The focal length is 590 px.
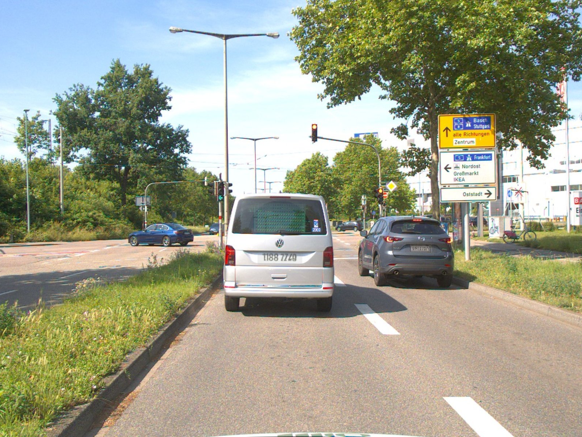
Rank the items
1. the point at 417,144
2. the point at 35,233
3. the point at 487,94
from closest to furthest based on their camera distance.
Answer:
the point at 487,94 → the point at 417,144 → the point at 35,233

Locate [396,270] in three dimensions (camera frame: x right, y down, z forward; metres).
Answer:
(2.52, 1.17, 14.04)

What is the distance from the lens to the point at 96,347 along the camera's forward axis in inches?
238

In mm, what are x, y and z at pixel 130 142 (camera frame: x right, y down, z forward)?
(-20894, -9451, 76273)

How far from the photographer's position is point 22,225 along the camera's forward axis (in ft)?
159

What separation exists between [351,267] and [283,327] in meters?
11.8

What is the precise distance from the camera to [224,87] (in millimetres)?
28558

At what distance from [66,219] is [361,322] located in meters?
48.7

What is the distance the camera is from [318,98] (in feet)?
74.3

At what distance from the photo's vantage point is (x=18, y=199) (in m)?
50.1

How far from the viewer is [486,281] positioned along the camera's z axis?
44.9 ft

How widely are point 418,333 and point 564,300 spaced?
131 inches

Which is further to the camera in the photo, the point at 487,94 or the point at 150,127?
the point at 150,127

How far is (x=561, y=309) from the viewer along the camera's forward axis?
9.71m

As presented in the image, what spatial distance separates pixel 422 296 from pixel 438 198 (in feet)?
41.4

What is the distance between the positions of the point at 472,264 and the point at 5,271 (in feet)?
53.8

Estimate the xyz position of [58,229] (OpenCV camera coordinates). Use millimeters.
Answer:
(-19713, 869, 49734)

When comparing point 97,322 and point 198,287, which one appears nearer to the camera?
point 97,322

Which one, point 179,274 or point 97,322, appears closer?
point 97,322

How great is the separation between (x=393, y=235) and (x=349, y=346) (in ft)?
22.0

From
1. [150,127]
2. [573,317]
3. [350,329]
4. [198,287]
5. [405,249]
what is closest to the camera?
[350,329]

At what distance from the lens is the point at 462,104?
23.5 meters

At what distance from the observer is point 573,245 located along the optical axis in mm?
26141
